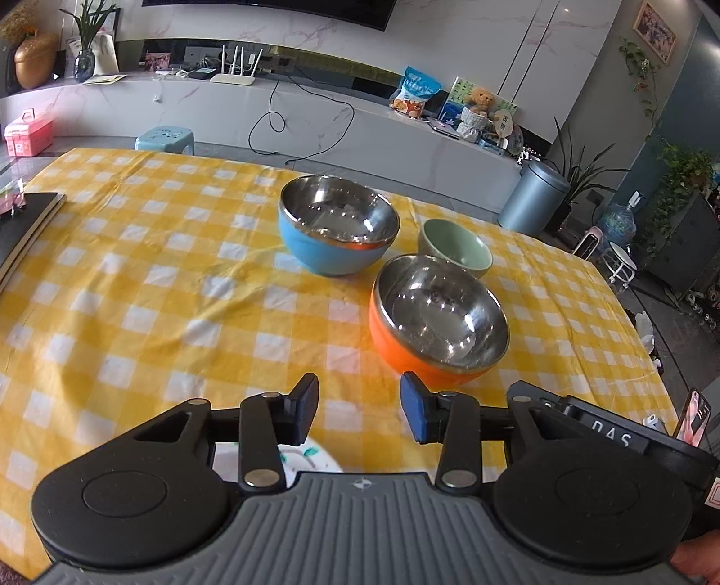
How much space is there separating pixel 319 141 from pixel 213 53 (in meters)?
0.767

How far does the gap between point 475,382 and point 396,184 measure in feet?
4.610

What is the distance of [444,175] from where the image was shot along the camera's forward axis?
5.152 ft

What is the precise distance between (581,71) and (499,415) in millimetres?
2205

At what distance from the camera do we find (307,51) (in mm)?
1307

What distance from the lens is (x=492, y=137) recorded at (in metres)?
1.546

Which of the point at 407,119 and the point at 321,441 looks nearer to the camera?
the point at 321,441

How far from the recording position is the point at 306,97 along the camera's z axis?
49.45 inches

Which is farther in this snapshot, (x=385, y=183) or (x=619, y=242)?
(x=619, y=242)

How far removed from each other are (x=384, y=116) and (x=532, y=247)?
1074 millimetres

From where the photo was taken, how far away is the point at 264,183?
45.8cm

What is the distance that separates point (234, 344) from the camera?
0.271 m

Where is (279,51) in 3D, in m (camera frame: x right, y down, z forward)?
(-0.400, -1.218, 1.277)

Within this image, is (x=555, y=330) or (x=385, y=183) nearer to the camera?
(x=555, y=330)

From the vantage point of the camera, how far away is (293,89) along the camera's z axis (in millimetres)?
1268

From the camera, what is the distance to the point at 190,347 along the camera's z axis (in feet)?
0.831

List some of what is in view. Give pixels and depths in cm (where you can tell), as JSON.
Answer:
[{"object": "small pale green ceramic bowl", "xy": [455, 248], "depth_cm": 43.1}, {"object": "yellow-and-white checked tablecloth", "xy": [149, 288], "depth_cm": 27.6}, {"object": "dark flat notebook", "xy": [24, 224]}, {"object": "white cabinet", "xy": [314, 121], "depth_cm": 133.6}]

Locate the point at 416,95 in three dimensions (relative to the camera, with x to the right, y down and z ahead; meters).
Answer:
(0.277, -1.025, 1.439)
